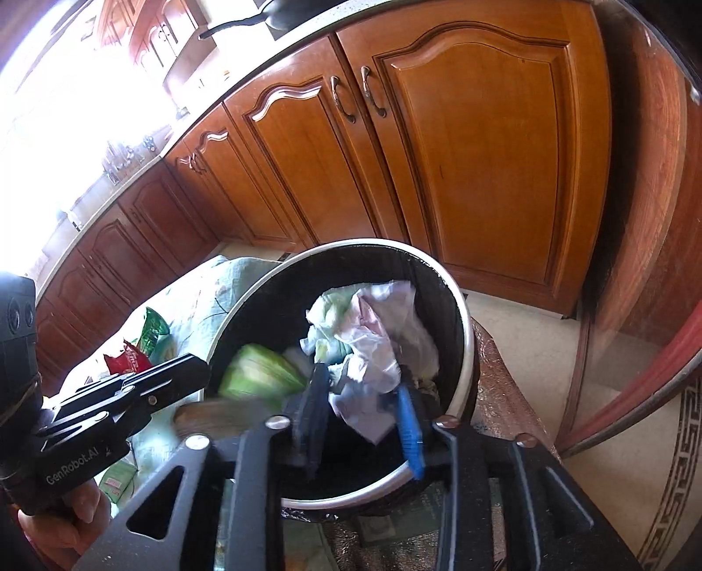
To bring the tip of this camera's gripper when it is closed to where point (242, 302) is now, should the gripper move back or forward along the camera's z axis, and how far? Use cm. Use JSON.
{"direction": "forward", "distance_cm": 8.8}

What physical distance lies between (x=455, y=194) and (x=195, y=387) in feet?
1.705

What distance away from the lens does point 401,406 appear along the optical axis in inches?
3.80

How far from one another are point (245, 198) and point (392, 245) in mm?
910

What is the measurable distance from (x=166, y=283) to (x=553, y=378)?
1691mm

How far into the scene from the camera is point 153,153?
1150 mm

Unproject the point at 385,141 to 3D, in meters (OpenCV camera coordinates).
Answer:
(0.055, -0.311, 0.456)

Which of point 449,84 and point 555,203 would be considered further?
point 555,203

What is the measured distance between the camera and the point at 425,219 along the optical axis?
569mm

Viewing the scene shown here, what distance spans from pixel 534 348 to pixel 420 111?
0.555 m

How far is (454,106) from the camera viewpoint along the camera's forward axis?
33.1 centimetres

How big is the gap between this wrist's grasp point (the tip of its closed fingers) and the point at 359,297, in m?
0.039

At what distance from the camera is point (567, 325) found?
52.0 centimetres

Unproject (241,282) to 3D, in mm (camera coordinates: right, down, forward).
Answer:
(-142, -24, 308)

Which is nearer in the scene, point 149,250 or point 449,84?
point 449,84

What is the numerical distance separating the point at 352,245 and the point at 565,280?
0.510 m

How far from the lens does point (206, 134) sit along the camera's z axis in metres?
0.693

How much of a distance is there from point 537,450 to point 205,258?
64.07 inches

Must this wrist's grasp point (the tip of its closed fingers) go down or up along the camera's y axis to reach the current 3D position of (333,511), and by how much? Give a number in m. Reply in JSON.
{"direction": "down", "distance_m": 0.063}

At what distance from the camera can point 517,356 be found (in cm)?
53.5

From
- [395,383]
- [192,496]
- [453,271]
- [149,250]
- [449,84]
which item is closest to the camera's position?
[192,496]

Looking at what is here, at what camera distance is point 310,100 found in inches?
17.58

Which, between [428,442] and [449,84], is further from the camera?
[449,84]

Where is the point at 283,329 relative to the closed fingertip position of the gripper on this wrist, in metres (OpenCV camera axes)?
(-0.067, -0.012, 0.106)

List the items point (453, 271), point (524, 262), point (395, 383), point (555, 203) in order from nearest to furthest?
1. point (395, 383)
2. point (555, 203)
3. point (524, 262)
4. point (453, 271)

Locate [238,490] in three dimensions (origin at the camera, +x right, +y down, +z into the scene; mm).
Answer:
(-28, 45, 49)

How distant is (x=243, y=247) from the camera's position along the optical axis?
125.9 cm
